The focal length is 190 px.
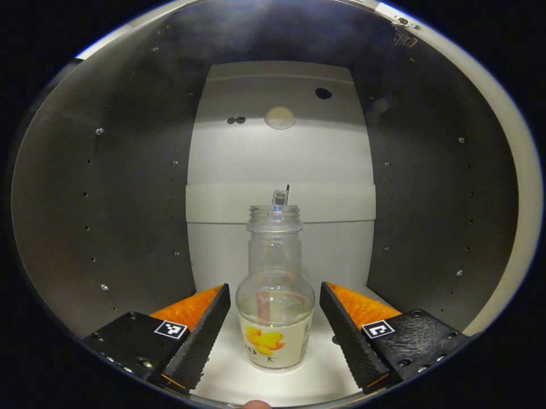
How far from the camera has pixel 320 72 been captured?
31.7 cm

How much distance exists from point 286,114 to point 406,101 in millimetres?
221

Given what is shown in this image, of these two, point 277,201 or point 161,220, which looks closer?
point 161,220

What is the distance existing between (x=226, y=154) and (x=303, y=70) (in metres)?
0.301

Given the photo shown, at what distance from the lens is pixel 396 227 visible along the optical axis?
0.238 meters

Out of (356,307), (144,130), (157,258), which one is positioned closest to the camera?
(356,307)

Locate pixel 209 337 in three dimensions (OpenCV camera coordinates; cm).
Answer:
(-4.0, 9.2, 7.8)

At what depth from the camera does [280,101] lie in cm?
31.4

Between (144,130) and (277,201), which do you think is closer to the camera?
(144,130)

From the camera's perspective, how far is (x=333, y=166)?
30.8cm

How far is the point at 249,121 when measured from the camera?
1.024ft

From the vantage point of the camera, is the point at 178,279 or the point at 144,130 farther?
the point at 178,279

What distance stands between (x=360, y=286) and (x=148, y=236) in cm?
38.4

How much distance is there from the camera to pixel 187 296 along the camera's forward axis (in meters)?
0.264

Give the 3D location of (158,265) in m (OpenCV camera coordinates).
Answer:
(-0.157, 0.094, 0.201)

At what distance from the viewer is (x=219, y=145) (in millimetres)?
310

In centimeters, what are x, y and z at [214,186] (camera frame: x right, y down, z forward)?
(-10.2, -3.7, 30.5)

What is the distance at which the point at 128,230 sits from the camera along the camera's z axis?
15.1cm

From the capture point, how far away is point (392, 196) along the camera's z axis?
25.2 centimetres

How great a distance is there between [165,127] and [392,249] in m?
0.414

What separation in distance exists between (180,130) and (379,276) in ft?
1.510

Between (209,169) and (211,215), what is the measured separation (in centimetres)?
9.2

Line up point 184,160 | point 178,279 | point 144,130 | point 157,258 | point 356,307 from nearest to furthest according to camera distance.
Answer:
1. point 356,307
2. point 144,130
3. point 157,258
4. point 178,279
5. point 184,160
